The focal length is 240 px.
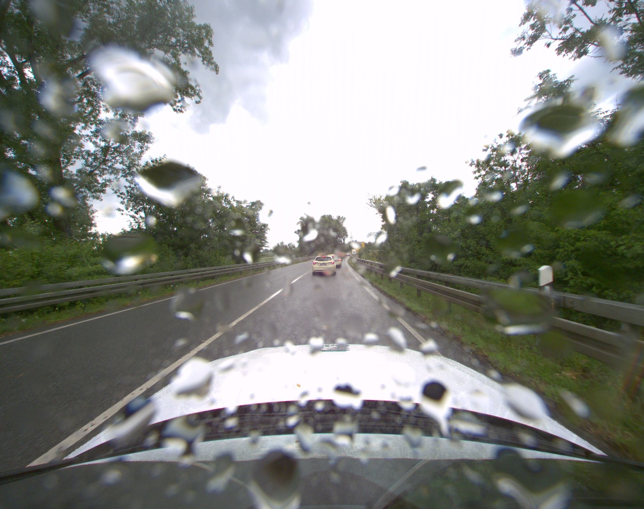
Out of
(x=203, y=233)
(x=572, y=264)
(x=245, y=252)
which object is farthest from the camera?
(x=245, y=252)

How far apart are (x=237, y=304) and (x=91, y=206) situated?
749 inches

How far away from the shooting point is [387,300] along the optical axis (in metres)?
7.76

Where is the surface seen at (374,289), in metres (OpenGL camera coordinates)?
(2.05, -1.52, -10.24)

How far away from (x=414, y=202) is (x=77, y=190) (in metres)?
23.2

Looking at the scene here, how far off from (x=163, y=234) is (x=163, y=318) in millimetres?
12866

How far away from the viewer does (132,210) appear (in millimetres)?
18954

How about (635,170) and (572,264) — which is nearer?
(572,264)

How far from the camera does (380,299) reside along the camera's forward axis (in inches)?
311

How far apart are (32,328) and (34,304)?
2.40 feet

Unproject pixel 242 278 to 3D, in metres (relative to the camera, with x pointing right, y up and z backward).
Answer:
(-5.55, -1.69, -15.93)

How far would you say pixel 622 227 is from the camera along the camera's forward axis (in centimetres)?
407

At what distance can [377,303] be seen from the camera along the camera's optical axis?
7.25 m

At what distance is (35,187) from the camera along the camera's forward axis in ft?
46.7

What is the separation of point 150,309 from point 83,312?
5.01 ft

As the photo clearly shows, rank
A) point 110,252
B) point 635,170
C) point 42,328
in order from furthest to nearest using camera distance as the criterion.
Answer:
point 110,252
point 42,328
point 635,170

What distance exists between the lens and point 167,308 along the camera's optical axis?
7.32m

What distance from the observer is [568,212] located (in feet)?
15.9

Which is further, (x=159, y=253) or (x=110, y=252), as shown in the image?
(x=159, y=253)

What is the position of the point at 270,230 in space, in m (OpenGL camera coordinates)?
(-6.75, 2.65, -29.08)

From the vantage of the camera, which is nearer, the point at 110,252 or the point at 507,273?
the point at 507,273

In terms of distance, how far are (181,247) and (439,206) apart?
17.9 meters

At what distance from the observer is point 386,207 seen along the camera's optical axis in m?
22.8
